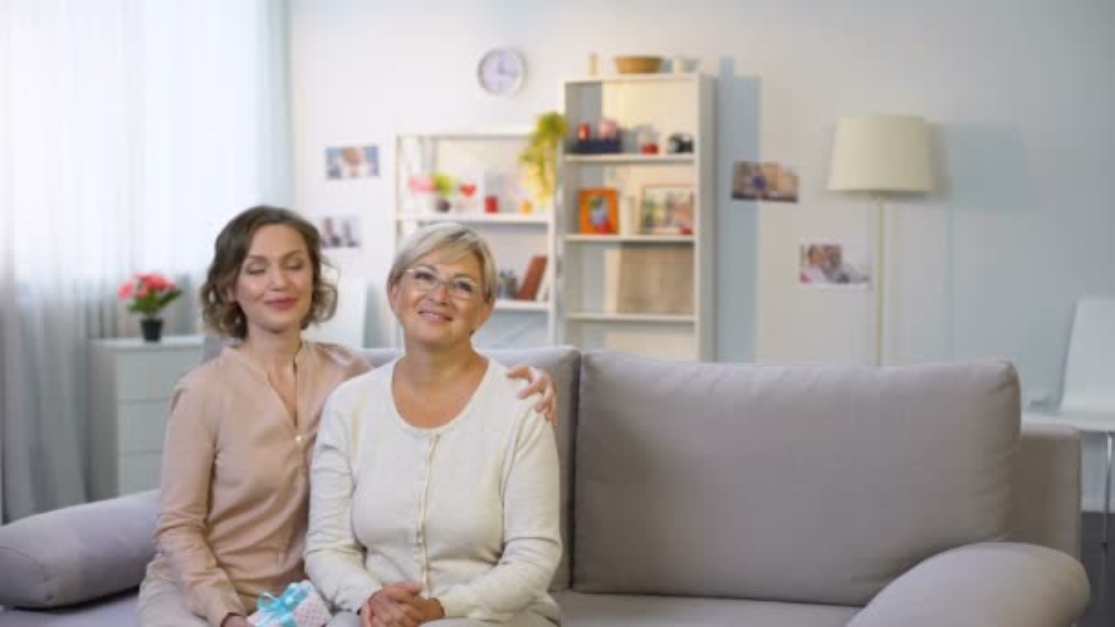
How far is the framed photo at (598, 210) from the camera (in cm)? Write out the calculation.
Endpoints: (598, 186), (598, 234)
Actual size ≈ 20.3 cm
Size in the image = 234 − 186 = 48 px
Focal length ≈ 1460 px
Depth = focal length × actual size ÷ size in the image = 1460 × 20.3 ÷ 48 = 617.5 cm
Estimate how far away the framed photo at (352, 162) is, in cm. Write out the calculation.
Endpoints: (324, 162), (379, 161)
Actual size ≈ 25.6 cm
Size in the image = √((379 − 324)² + (162 − 161)²) = 55 px
Depth = focal length × actual size ÷ size in the image = 1460 × 25.6 ÷ 55 = 679.6 cm
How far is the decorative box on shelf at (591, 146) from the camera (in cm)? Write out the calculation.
Endpoints: (567, 146), (622, 146)
Actual size ≈ 22.8 cm
Size in the image = 622 − 567 = 55 px
Depth = focal length × actual size ÷ size in the image = 1460 × 22.8 ÷ 55 = 605.2 cm
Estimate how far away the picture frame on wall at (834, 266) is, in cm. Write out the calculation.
Endpoints: (798, 264), (871, 266)
Actual size ≈ 30.8 cm
Size in the image = √((871 − 798)² + (266 − 264)²) = 73 px
Depth = focal length × actual size ÷ size in the image = 1460 × 30.8 ÷ 73 = 616.0 cm
